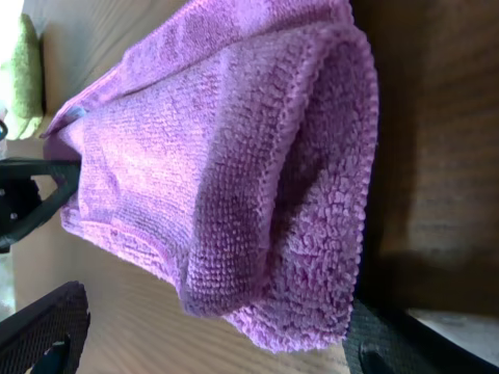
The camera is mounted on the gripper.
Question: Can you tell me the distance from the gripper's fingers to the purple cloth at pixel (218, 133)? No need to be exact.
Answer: 5 centimetres from the fingertips.

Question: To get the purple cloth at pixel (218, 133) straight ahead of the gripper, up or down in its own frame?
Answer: It's up in the gripper's frame.

